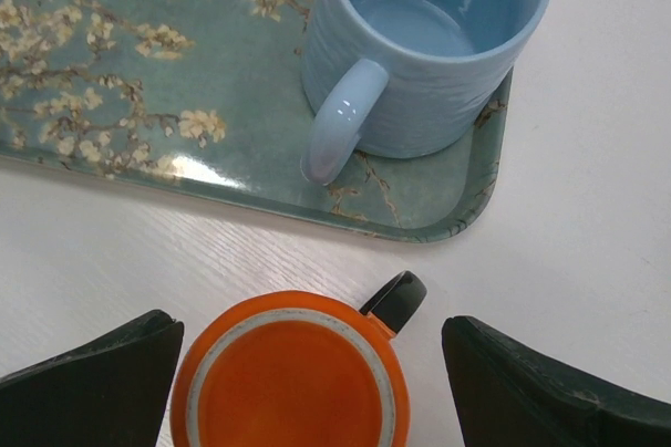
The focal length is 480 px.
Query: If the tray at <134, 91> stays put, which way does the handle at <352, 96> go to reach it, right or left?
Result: Left
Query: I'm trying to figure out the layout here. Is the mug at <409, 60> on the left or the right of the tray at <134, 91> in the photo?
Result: Right
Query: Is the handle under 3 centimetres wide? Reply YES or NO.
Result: YES
